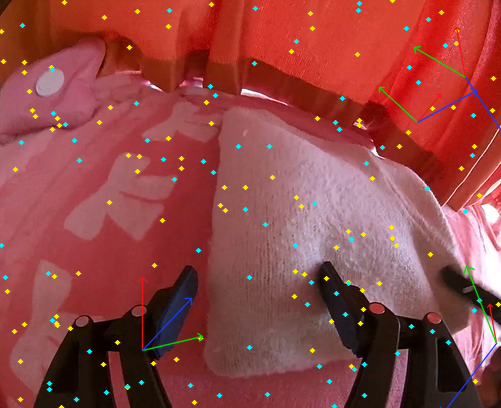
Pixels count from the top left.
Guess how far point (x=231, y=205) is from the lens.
0.135 metres
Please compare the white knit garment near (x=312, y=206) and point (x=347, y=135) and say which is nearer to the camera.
the white knit garment near (x=312, y=206)
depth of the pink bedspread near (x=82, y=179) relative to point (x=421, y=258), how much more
0.033 metres
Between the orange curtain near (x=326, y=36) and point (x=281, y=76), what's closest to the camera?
the orange curtain near (x=326, y=36)
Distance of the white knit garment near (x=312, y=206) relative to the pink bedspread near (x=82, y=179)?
0.218 metres
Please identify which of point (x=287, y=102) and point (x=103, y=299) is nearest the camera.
point (x=103, y=299)
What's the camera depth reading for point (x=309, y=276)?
0.103 metres
